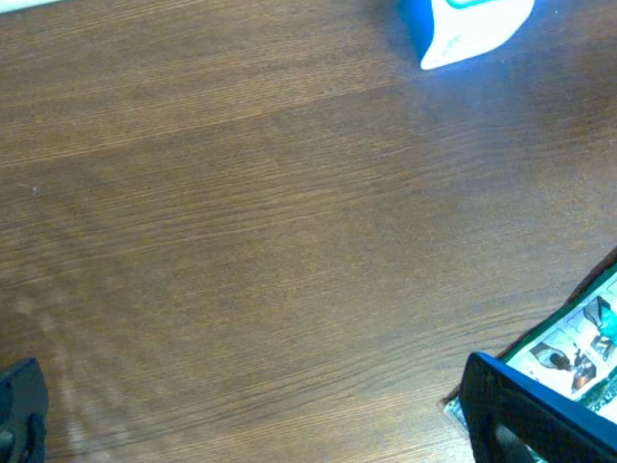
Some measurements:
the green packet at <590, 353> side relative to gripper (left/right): right
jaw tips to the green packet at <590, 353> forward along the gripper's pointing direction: 22.5cm
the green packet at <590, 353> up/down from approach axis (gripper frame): down 19.9cm
